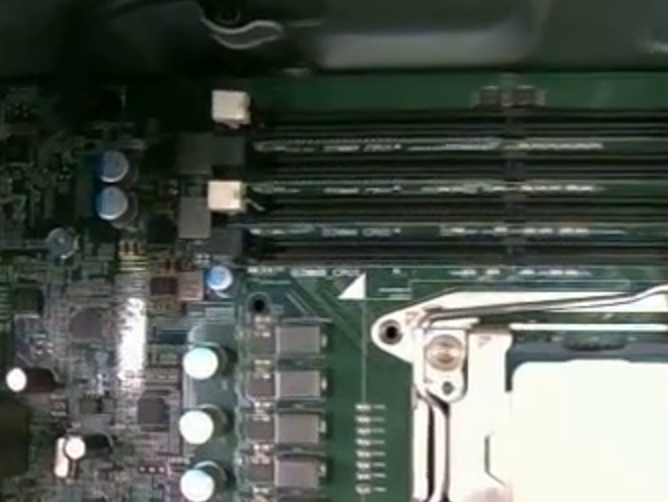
The range from the camera to the cpu cover near [431, 451] is 18.2 cm.
From the lens, the spot at [29, 69] is about 20.2 cm away.
Going straight from the spot at [29, 69] to the cpu cover near [431, 451] covers 13.4 cm.
The spot at [161, 361] sits 19.5 cm from the camera.
The spot at [571, 239] lies at a distance from the spot at [161, 361] of about 10.3 cm.
In camera coordinates, the spot at [585, 331] has a depth of 18.2 cm.
The spot at [265, 295] appears at a camera distance of 19.4 cm.
The depth of the spot at [571, 239] is 18.6 cm.
